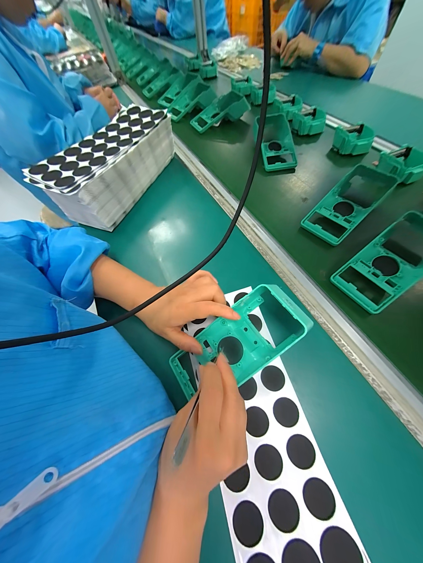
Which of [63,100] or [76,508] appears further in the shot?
[63,100]

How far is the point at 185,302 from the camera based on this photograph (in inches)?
9.58

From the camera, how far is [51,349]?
176 millimetres

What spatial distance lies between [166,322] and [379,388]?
28.0 cm

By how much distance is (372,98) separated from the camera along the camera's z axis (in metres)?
0.663

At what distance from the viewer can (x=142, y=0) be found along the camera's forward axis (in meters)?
1.504

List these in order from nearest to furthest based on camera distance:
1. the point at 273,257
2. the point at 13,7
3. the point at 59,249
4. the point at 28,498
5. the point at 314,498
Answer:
the point at 28,498, the point at 314,498, the point at 59,249, the point at 273,257, the point at 13,7

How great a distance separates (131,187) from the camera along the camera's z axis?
1.337 feet

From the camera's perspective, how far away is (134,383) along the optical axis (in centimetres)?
20.6

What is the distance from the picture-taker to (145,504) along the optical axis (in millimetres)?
153

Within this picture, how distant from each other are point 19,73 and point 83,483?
0.812m

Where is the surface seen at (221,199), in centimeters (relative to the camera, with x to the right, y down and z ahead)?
(2.4, -18.6, 42.1)

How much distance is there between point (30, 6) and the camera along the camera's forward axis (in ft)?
1.506

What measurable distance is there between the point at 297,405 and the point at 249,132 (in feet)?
2.263

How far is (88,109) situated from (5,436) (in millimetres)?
817

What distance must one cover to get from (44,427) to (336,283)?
0.385 meters

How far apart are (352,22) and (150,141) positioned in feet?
2.983

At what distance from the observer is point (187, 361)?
0.261 meters

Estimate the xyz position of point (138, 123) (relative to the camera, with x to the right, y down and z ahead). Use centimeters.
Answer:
(-16.7, -36.4, 42.5)

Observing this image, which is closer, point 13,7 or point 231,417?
point 231,417

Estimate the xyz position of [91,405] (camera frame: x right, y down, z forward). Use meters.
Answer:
(-0.113, 0.116, 0.173)

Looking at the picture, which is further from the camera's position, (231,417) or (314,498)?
(314,498)

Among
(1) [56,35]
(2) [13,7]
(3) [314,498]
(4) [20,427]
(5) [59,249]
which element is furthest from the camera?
(1) [56,35]
